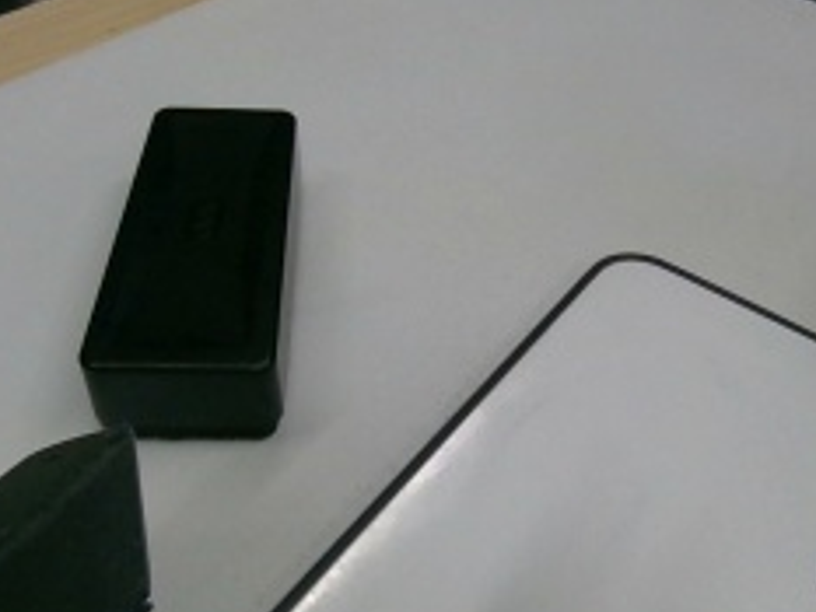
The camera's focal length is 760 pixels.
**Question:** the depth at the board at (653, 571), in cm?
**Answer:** ~19.0 cm.

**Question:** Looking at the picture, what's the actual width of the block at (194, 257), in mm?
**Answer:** ~48 mm.

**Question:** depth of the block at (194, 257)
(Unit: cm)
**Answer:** ~21.4 cm.

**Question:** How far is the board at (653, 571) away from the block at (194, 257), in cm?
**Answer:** ~15.0 cm.

